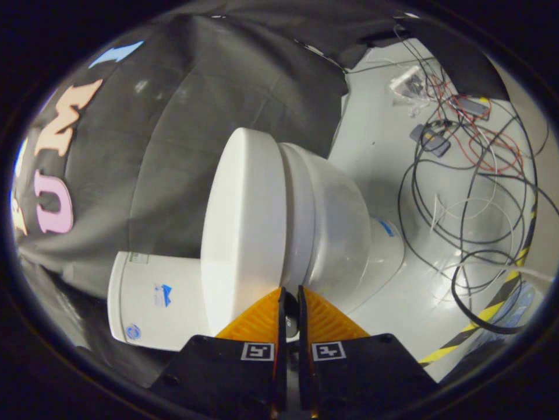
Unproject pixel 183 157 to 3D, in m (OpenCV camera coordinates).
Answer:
(-0.335, -0.211, 0.582)

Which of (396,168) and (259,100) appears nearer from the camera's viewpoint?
(396,168)

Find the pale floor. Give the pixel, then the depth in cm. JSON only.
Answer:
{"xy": [378, 157], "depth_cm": 50.0}

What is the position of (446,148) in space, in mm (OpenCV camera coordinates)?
(393, -178, 300)

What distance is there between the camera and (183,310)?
0.36m

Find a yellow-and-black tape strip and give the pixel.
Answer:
[491, 311]

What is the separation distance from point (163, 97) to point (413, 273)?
37.49 inches

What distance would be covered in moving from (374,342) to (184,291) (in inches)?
19.22

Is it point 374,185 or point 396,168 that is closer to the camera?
point 396,168

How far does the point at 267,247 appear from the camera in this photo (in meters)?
0.13

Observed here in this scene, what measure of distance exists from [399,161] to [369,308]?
1.484 feet

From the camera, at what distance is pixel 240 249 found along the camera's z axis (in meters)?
0.12

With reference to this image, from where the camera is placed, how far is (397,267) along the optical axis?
1.130ft

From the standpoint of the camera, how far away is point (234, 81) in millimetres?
539

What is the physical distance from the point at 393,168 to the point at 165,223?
0.78m

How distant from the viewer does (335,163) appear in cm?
69.1

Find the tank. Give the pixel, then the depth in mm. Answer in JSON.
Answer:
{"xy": [156, 303], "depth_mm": 343}

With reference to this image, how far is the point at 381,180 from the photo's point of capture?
47.5cm

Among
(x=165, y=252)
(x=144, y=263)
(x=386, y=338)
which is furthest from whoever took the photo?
(x=165, y=252)

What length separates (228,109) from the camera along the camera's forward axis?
58.0 cm
